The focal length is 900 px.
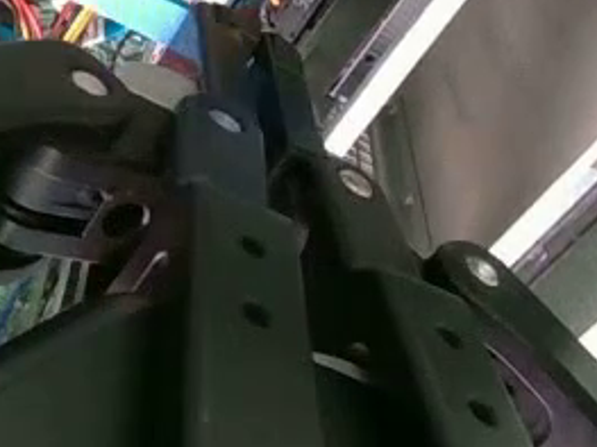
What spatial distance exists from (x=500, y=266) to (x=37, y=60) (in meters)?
0.068

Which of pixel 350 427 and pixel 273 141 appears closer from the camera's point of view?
pixel 350 427

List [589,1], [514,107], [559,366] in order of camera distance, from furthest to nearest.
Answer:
[514,107]
[589,1]
[559,366]

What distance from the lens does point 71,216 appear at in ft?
0.366

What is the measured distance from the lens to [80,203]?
0.110 m

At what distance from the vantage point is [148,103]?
120mm

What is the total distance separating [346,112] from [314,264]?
0.265 feet

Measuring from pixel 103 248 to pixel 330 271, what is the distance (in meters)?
0.029

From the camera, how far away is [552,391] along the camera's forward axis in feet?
0.367

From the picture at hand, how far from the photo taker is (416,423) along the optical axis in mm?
89

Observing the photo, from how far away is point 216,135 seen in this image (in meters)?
0.115

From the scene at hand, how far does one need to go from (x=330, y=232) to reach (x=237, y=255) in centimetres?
2.7

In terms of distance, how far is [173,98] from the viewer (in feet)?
0.421

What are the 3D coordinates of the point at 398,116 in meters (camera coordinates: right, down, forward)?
(0.036, -0.040, 0.340)

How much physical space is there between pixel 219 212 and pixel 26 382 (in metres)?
0.031

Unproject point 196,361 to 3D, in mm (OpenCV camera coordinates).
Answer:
(-9, 12, 77)

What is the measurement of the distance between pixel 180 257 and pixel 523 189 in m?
0.171

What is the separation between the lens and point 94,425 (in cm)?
7.5

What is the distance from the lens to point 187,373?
7.6cm

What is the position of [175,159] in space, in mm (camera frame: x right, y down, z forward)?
(-15, -8, 109)

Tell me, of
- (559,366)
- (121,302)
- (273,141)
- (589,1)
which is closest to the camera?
(121,302)

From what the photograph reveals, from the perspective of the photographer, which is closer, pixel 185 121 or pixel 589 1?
pixel 185 121

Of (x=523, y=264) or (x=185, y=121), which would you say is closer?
(x=185, y=121)
